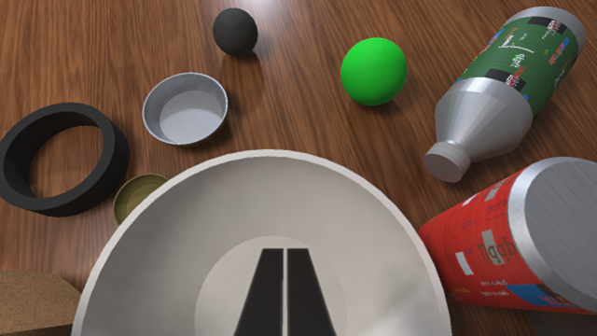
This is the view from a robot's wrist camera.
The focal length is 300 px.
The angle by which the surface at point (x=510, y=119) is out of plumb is 50°.
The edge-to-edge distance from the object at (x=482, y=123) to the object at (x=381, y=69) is 3 centimeters.
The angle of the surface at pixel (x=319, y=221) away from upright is 45°.
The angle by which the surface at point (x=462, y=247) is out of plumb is 0°.
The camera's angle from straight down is 22°.
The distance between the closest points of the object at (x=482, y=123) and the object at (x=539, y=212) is 2 centimeters.
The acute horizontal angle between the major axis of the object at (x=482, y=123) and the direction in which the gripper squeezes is 48°.
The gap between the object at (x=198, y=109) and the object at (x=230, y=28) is 3 centimeters.
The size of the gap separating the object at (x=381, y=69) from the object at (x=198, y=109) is 10 centimeters.
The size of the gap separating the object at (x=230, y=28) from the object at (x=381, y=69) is 9 centimeters.
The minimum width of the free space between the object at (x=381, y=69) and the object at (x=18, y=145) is 20 centimeters.
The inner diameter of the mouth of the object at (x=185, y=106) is 7 centimeters.
